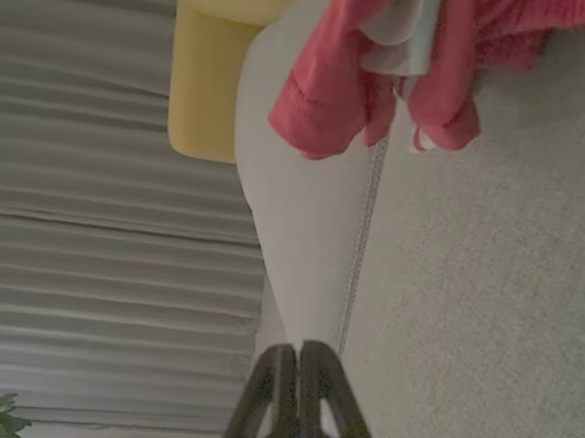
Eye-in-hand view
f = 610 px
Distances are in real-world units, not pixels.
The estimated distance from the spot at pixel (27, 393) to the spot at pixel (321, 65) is 4412 mm.
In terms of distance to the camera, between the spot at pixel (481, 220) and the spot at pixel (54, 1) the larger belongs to the spot at pixel (54, 1).
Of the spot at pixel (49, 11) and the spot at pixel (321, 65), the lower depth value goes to the spot at pixel (321, 65).
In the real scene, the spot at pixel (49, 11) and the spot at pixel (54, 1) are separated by 59 mm, point to point.
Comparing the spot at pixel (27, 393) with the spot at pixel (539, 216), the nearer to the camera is the spot at pixel (539, 216).
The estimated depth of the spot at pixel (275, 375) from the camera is 91 mm.
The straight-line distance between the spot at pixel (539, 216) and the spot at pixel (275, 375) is 149 mm.
